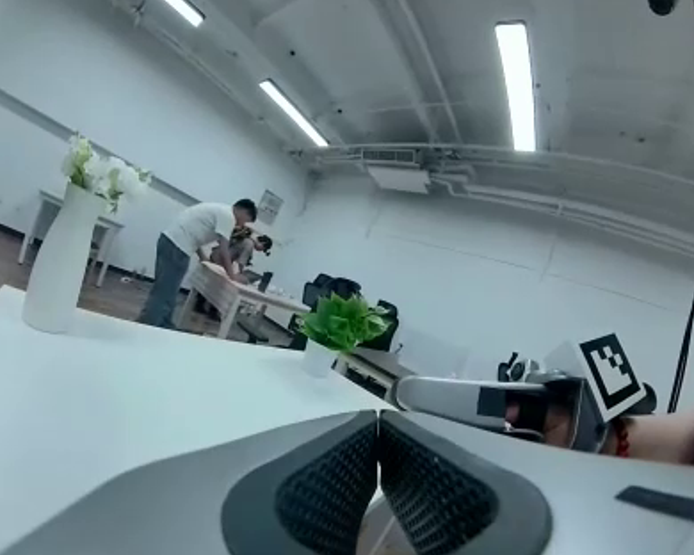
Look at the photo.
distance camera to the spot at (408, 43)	2.20m
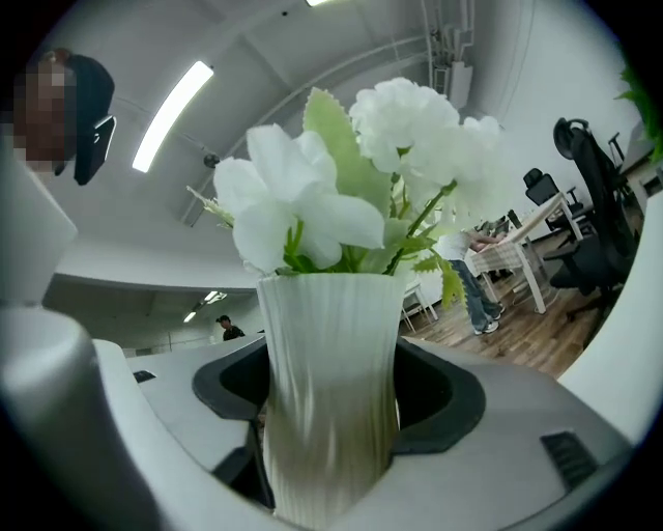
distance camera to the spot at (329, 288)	0.06m
